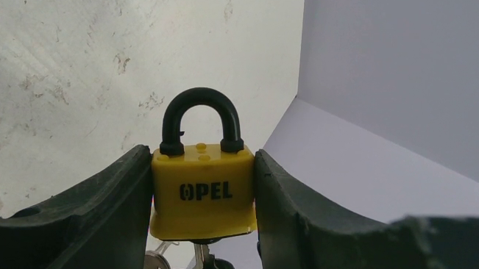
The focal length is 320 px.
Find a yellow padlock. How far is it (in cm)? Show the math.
Pixel: (204, 211)
Edges: (203, 87), (203, 239)
Span in the image = 239 - 87 = 152 px
Physical span ~ 6.4 cm
Depth = focal length * physical span / span in the image = 320 * 6.4 / 152 = 13.5 cm
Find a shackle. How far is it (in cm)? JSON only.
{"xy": [196, 97], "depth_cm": 13.5}
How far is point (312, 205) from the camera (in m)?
0.080
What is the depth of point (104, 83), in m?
0.259
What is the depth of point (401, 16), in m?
0.523
